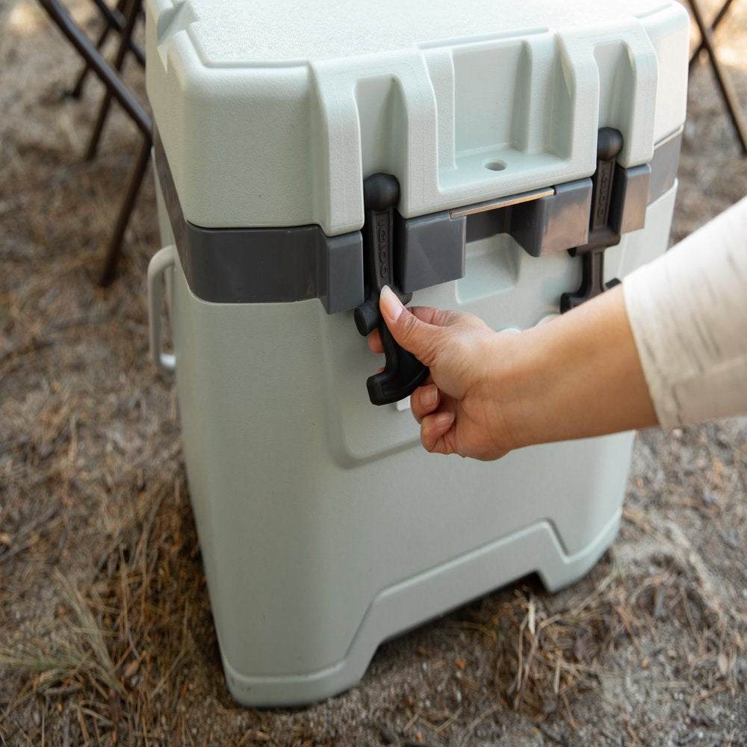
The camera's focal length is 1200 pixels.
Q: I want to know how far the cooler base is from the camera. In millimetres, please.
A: 979
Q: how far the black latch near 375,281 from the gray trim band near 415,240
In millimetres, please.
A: 36
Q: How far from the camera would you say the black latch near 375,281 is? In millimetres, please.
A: 750
